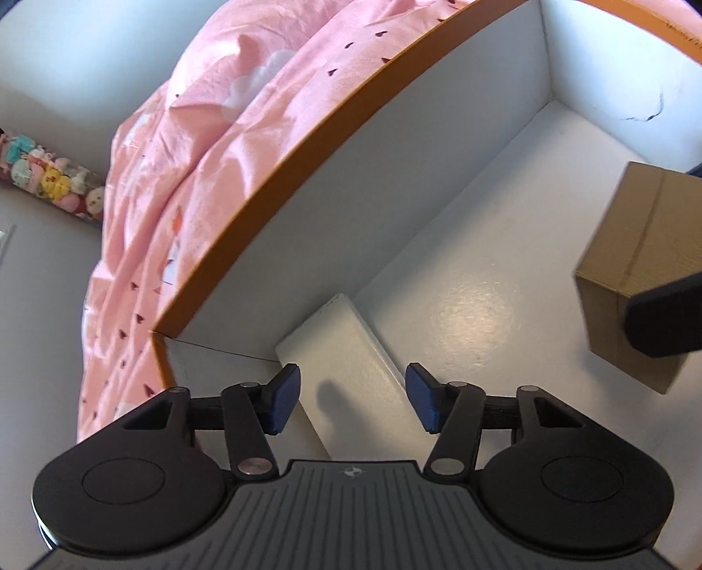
- What's the additional depth of point (247, 131) compared with point (270, 374)?
1: 7.2 cm
2: 11.9 cm
- 2
- What's the additional depth of point (99, 197) compared with point (402, 148)?
1: 57.1 cm
2: 251.8 cm
3: 119.9 cm
- 3
- Tell me how far it is between point (99, 197) and point (270, 374).
1: 99.3 cm
2: 640.5 cm
3: 184.9 cm
4: 344.1 cm
- 3
- Point (296, 200) — depth?
1: 26.7 cm
2: 13.6 cm
- 2
- What's the camera depth reading for point (507, 41)?
1: 12.5 cm
2: 4.6 cm
3: 20.5 cm
4: 7.6 cm
- 1
- How far does the camera sit from point (171, 372)?
1: 8.4 cm
2: 3.2 cm
3: 13.5 cm
4: 5.2 cm
- 3
- How far would I have to move to get from point (171, 372) to point (507, 41) in a straight line?
1: 24.5 cm
2: 12.0 cm
3: 8.4 cm
4: 17.1 cm
- 1
